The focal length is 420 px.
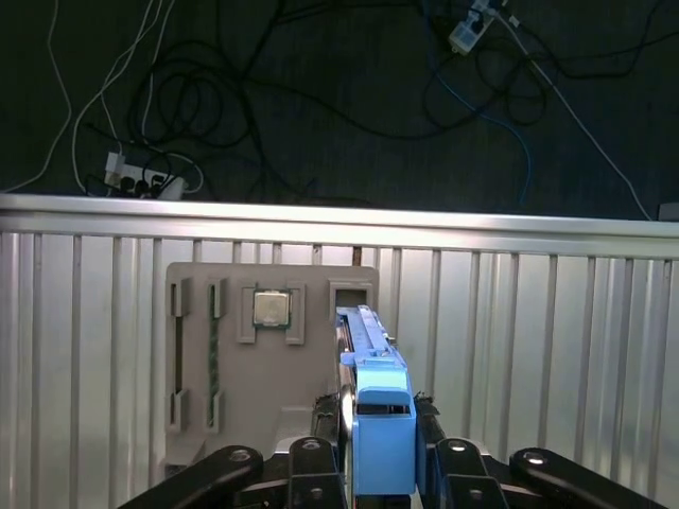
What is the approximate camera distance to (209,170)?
48.76 inches

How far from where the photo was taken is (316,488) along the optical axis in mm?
91

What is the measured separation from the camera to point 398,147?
1.239m

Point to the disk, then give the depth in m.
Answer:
[366, 345], 0.176 m

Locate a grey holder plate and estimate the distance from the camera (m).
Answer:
(276, 404), 0.414 m

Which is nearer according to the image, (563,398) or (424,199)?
(563,398)

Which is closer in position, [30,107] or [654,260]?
[654,260]

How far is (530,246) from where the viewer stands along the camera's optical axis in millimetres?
420

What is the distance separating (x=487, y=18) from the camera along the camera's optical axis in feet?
3.926

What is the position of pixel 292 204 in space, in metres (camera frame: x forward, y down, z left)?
(1.246, -0.165, 0.140)

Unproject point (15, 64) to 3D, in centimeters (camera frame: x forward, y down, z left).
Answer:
(123.4, -58.1, 96.2)

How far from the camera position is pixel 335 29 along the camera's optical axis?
3.981 feet

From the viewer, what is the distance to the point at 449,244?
1.378ft

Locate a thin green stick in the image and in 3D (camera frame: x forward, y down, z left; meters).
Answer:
[212,360], at (0.400, 0.096, 0.121)

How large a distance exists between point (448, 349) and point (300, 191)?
898mm

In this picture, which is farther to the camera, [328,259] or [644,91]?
[644,91]

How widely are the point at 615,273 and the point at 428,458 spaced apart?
40.2 cm

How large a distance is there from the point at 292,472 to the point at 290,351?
318 millimetres

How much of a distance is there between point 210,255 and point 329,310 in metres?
0.129

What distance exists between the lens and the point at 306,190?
1.242m

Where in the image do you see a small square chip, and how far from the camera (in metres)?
(272,309), 0.398 metres

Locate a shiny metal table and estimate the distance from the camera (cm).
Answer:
(529,351), 42.5 cm
